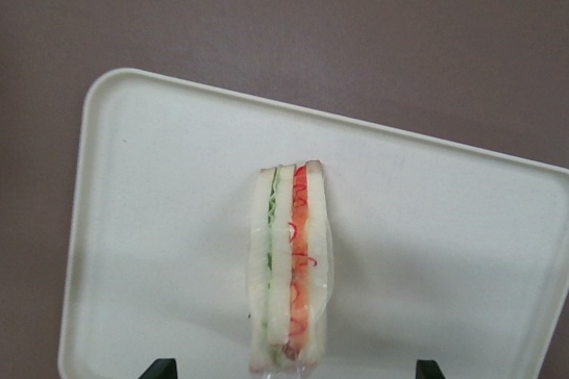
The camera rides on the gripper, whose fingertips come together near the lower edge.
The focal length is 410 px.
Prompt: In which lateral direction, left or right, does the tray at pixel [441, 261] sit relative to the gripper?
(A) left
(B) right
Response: (B)

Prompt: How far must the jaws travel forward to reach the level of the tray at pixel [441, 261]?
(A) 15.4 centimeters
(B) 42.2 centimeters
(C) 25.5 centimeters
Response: (A)

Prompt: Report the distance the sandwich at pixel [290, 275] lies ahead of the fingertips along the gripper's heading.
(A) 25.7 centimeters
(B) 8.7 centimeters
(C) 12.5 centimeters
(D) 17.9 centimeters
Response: (B)

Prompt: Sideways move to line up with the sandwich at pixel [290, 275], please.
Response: Left 1.2 centimeters

